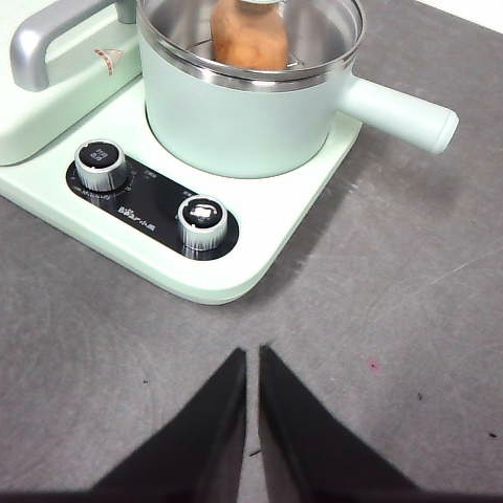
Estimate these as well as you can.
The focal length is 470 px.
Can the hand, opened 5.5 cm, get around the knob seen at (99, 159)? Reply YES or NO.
YES
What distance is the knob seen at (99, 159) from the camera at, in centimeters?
I'd say 32.7 cm.
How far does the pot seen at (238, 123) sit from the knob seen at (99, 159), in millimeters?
Straight line: 100 mm.
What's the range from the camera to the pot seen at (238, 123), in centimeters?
About 31.5 cm from the camera.
